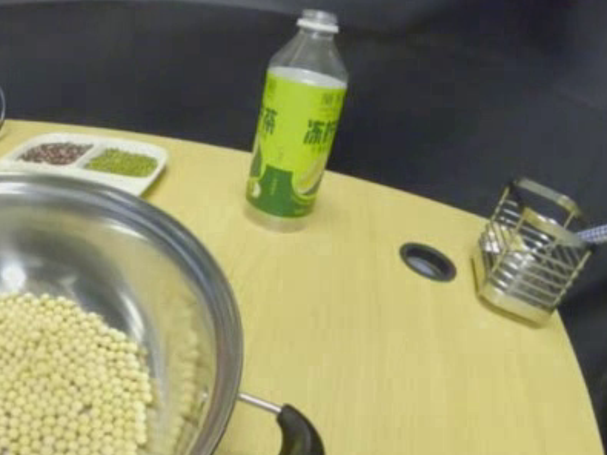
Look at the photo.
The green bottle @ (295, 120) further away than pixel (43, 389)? yes
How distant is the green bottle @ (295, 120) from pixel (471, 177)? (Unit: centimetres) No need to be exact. roughly 39 cm
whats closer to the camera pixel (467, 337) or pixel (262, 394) pixel (262, 394)
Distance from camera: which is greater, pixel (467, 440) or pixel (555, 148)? pixel (555, 148)
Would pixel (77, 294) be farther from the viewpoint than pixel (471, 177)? no
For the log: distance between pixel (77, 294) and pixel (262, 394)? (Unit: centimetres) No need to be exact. roughly 13 cm
